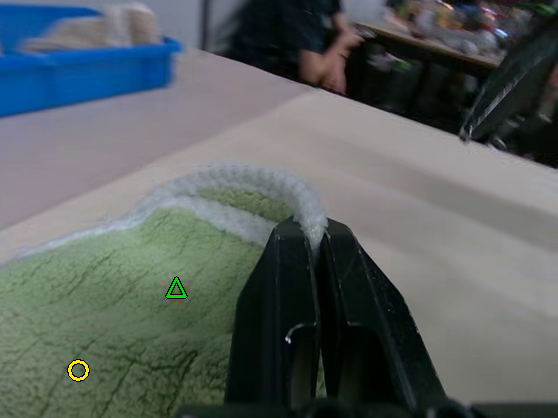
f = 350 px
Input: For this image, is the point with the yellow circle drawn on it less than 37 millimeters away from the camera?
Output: No
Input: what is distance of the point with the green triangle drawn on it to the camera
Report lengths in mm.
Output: 99 millimeters
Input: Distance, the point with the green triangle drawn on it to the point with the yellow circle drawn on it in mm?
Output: 31 millimeters
